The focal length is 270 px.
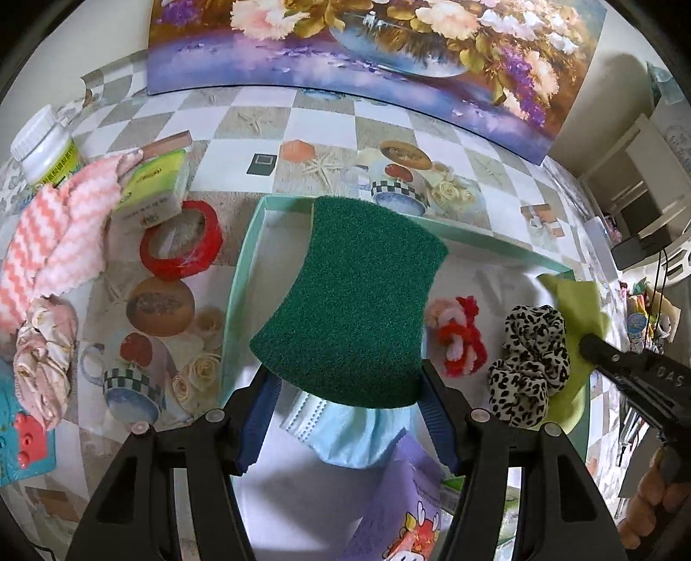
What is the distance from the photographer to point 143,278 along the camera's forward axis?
0.14 meters

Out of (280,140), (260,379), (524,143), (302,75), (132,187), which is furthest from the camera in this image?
(524,143)

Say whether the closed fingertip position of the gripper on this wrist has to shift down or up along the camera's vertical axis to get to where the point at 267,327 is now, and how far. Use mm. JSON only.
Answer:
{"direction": "up", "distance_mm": 22}

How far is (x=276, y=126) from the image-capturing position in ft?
0.67

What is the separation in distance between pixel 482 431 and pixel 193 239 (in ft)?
0.62

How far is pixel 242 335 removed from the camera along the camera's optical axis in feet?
0.46

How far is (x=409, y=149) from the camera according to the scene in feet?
0.76

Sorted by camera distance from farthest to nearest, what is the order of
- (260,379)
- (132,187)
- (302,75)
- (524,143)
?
(524,143), (302,75), (132,187), (260,379)

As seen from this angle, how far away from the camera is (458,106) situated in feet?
0.84

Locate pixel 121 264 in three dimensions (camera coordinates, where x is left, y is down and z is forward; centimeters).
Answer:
(15.8, -2.3, 13.8)

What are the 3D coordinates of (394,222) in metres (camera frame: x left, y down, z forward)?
(-0.025, -0.037, 0.129)

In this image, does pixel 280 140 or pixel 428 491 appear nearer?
pixel 428 491

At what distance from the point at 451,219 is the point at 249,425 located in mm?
214

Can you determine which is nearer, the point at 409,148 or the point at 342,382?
the point at 342,382

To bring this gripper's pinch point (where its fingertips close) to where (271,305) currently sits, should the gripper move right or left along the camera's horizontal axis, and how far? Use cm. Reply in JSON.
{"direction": "left", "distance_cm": 4.2}

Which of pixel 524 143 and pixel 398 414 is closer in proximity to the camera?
pixel 398 414

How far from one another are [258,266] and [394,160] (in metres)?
0.16

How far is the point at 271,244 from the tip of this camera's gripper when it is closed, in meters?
0.09

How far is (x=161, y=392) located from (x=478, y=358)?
19.3 cm

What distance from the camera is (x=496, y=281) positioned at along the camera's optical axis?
198 millimetres

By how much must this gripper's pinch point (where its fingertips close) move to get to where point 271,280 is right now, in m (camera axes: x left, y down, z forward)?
(0.044, -0.045, 0.026)

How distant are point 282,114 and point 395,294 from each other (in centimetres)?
22.2

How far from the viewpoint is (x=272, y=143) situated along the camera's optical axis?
0.20 m

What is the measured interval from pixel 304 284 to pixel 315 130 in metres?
0.18

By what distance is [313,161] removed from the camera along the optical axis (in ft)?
0.65

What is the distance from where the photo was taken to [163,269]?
0.13m

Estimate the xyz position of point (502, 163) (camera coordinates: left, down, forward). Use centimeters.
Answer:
(-21.0, -17.7, 27.3)
